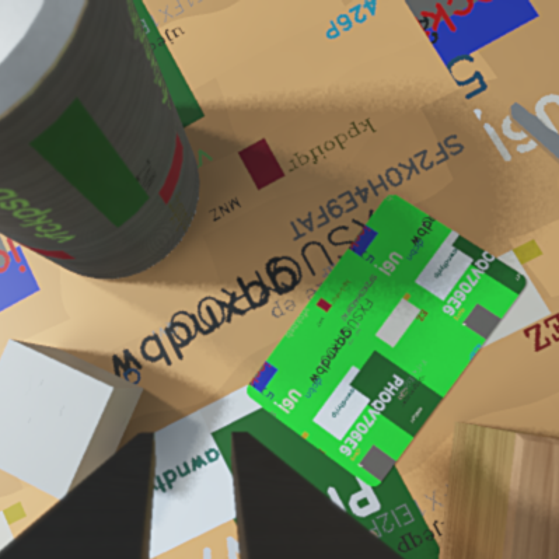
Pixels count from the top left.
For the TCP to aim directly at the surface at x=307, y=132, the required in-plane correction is 0.04 m to the right and 0.05 m up.
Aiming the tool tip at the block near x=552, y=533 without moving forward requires 0.08 m to the right and 0.03 m down.
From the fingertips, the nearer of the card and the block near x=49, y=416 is the block.
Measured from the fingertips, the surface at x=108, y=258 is 0.08 m away.
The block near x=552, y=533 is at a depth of 0.13 m.
